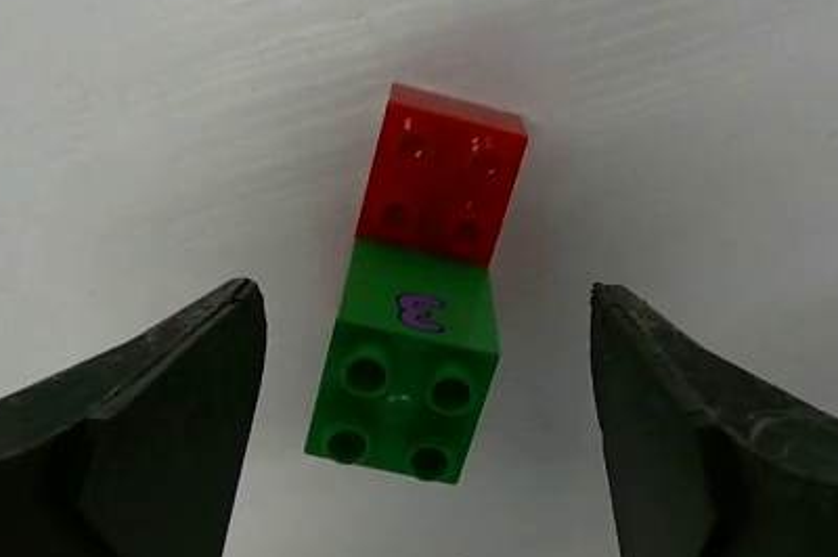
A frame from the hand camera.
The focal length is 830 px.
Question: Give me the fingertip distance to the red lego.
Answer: 1.6 in.

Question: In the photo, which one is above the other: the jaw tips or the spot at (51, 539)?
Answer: The jaw tips.

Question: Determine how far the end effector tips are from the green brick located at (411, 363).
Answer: 0.5 in.

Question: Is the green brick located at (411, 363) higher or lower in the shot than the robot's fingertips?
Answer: Lower.

